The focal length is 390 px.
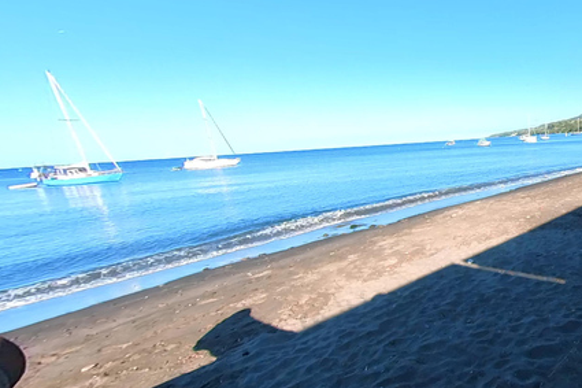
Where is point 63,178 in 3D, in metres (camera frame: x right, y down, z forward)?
(-31.08, -1.44, 59.24)

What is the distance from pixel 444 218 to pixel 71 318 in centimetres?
1073

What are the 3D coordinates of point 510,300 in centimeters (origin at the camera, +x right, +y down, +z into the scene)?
(296, 145, 476)

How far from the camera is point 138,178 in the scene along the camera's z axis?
6725 cm

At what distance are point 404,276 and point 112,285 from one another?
25.5 feet

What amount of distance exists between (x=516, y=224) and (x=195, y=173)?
6411cm

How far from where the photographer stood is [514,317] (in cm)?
423

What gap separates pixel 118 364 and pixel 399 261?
18.0 ft

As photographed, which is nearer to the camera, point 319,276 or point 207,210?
point 319,276

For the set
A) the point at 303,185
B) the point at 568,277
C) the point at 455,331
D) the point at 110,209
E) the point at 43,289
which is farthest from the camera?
the point at 303,185

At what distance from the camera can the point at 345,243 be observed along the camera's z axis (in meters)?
11.3

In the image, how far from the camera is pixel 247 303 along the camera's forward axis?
7.06 metres

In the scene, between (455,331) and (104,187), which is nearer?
(455,331)

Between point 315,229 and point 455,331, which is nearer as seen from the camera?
point 455,331

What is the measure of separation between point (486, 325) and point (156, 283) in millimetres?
8322

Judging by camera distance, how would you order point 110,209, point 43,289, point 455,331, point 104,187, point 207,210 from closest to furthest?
1. point 455,331
2. point 43,289
3. point 207,210
4. point 110,209
5. point 104,187

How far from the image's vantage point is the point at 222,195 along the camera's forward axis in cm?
3112

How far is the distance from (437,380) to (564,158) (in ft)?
158

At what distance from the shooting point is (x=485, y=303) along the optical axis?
15.9 ft

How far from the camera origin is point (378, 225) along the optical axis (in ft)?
46.0

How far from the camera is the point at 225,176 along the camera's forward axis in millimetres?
57565

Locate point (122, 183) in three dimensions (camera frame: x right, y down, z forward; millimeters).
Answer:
(-23158, -942, 58783)

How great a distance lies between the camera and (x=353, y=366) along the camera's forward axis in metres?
3.96
